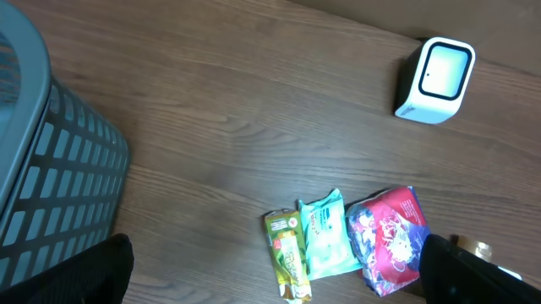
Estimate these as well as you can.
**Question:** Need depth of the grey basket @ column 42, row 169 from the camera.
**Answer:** ~22 cm.

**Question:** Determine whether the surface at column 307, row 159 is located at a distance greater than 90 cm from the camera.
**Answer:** No.

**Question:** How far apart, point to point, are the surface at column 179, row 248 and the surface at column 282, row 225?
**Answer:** ~17 cm.

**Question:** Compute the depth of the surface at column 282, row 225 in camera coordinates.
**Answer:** ~42 cm.

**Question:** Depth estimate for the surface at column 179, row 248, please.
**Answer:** ~44 cm.

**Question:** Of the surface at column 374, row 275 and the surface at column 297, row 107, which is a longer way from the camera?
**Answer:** The surface at column 297, row 107.

